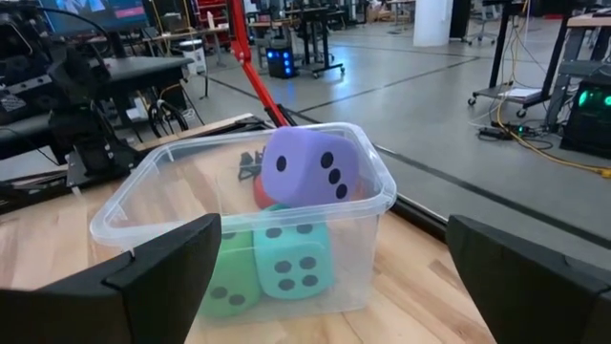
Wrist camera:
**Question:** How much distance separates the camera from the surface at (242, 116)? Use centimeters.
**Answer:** 92.5

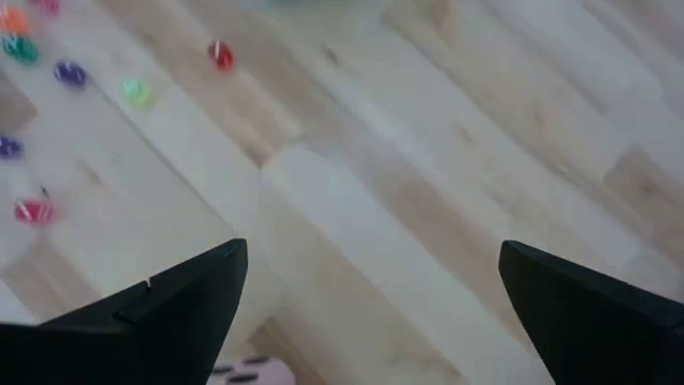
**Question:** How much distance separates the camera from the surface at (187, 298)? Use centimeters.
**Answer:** 7.4

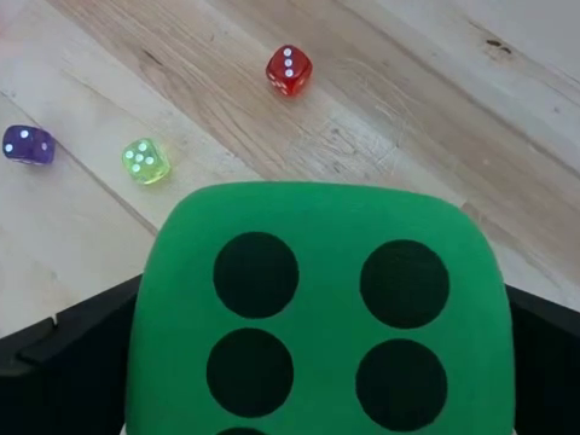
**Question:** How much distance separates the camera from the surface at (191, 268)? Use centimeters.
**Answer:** 7.2

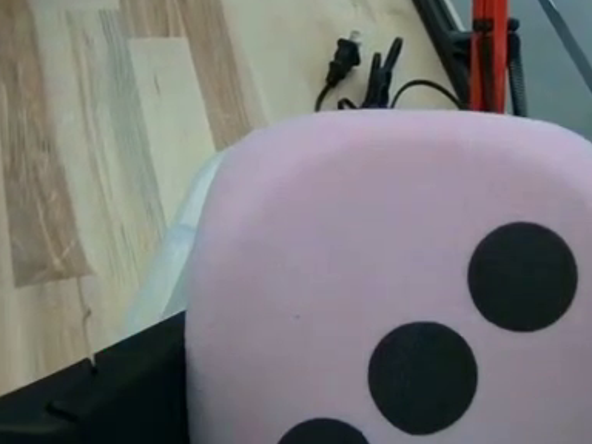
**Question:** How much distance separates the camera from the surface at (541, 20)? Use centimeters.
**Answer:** 196.9

